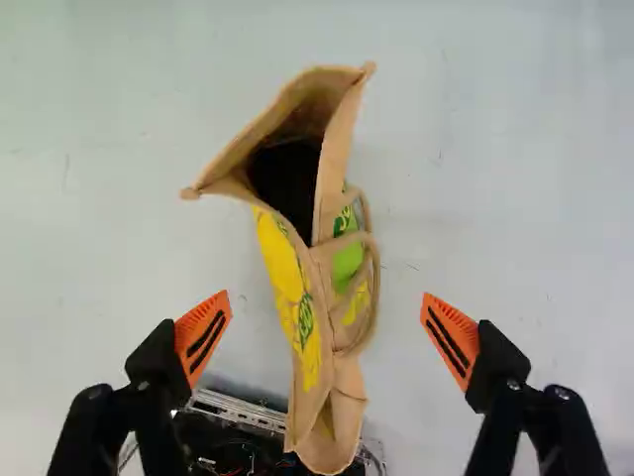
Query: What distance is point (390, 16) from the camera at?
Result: Close to 47.0 centimeters.
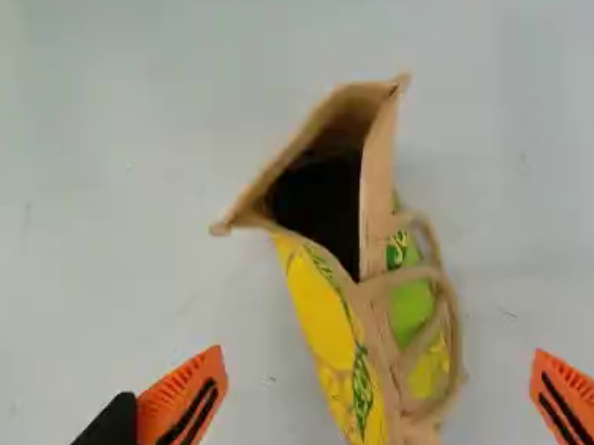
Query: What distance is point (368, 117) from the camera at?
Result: Close to 34.2 centimeters.
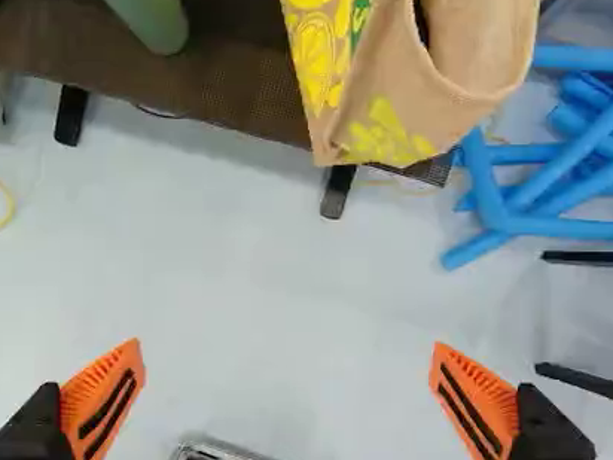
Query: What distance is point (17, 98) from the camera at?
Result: Close to 118.8 centimeters.
